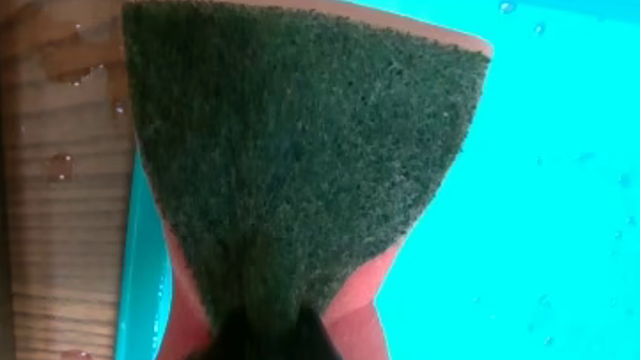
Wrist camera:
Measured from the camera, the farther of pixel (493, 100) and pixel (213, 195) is pixel (493, 100).
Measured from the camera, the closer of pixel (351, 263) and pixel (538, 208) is pixel (351, 263).
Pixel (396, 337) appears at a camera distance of twenty-six centimetres.
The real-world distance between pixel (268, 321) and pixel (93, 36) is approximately fifteen centimetres.
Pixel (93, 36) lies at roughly twenty centimetres from the camera.
